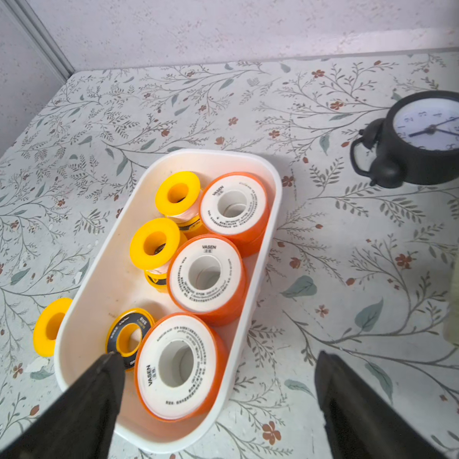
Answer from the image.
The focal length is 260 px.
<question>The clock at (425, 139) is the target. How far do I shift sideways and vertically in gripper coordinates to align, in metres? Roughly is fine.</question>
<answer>0.21 metres to the right; 0.04 metres up</answer>
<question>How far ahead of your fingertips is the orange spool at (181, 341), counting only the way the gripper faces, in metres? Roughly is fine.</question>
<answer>0.09 metres</answer>
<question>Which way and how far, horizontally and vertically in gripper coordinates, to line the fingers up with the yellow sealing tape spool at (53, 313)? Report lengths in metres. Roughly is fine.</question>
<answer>0.19 metres to the left; 0.13 metres down</answer>
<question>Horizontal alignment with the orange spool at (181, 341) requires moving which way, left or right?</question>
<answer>left</answer>
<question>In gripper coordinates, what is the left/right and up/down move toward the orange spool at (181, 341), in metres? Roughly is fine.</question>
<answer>0.03 metres to the left; 0.09 metres down</answer>
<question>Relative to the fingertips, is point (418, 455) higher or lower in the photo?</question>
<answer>lower</answer>
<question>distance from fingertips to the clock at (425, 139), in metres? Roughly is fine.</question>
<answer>0.30 metres</answer>
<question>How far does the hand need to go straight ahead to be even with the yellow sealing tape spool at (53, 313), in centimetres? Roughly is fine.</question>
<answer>16 centimetres</answer>
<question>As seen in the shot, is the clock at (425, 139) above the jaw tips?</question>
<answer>yes</answer>
